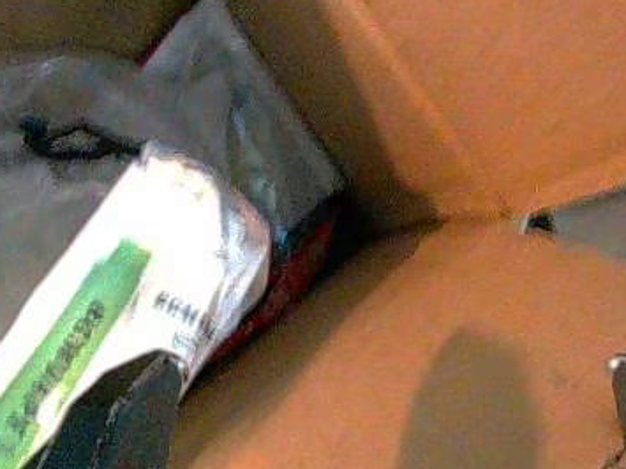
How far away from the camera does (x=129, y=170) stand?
0.716ft

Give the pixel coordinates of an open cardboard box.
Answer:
[452, 413]

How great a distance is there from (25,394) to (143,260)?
48mm

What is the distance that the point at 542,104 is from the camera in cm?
15.2

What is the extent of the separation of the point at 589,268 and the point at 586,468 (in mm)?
62

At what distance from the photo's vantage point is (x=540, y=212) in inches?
7.47

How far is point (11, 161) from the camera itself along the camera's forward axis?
0.276 m

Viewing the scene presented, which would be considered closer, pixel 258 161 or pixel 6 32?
pixel 6 32

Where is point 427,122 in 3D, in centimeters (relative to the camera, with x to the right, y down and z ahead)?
(3.4, -3.3, 21.4)

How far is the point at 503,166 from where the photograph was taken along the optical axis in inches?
7.37

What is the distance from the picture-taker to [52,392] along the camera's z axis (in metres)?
0.194

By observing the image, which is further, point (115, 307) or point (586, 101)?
point (115, 307)

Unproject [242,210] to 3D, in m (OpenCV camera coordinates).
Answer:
(-0.021, -0.007, 0.222)

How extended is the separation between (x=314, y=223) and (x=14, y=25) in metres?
0.169

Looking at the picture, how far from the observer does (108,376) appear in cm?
9.6

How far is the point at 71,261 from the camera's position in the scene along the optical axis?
207 millimetres

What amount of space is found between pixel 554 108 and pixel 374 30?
0.238 ft

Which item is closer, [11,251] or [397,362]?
[397,362]
